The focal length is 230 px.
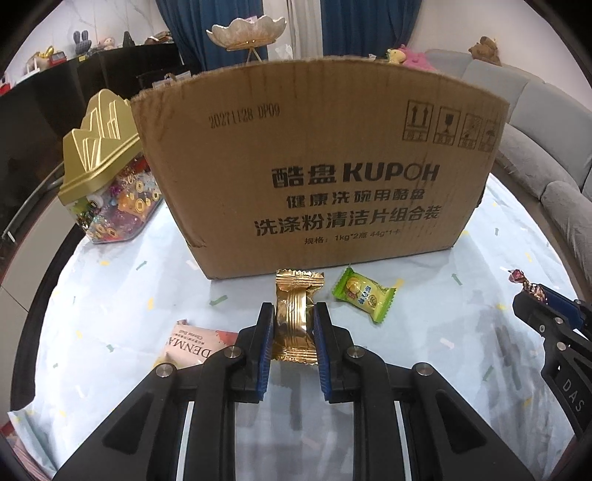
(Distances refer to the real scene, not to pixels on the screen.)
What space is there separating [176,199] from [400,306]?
6.67 inches

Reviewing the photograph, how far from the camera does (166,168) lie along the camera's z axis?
101mm

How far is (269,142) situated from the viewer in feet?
0.325

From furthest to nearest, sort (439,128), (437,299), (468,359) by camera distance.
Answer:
(437,299), (468,359), (439,128)

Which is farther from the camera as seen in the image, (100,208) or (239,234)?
(100,208)

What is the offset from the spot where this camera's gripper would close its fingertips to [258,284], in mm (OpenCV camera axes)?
(-27, -8, 49)

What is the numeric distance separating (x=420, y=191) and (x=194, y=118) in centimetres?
13.7

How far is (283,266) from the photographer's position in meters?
0.174

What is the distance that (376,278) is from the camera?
0.174m

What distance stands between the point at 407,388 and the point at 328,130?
0.371 feet

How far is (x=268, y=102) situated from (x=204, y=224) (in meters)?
0.082

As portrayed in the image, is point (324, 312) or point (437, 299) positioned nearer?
point (324, 312)

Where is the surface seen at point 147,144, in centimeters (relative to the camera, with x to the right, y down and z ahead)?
(-7.4, -5.4, 8.9)

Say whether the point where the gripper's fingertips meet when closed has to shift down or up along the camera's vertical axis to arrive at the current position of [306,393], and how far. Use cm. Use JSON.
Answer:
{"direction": "down", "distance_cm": 5.4}

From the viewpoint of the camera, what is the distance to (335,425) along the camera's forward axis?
0.107 metres

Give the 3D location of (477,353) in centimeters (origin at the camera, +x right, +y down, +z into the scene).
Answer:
(14.0, 7.7, 11.8)

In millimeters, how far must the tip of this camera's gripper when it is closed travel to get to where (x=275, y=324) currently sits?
18

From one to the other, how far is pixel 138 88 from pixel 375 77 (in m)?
1.690

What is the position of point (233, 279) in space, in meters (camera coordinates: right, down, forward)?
(-0.050, 0.023, 0.184)

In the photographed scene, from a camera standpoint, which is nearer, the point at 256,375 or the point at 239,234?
the point at 256,375

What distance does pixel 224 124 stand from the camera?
0.089 metres

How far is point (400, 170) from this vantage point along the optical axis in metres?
0.115

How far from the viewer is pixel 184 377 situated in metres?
0.066

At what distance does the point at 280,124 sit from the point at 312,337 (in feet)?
0.341

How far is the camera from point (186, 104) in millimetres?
78

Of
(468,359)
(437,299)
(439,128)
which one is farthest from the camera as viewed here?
(437,299)

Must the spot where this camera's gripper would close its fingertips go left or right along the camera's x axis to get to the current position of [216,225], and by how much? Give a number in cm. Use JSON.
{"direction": "left", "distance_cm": 4.7}
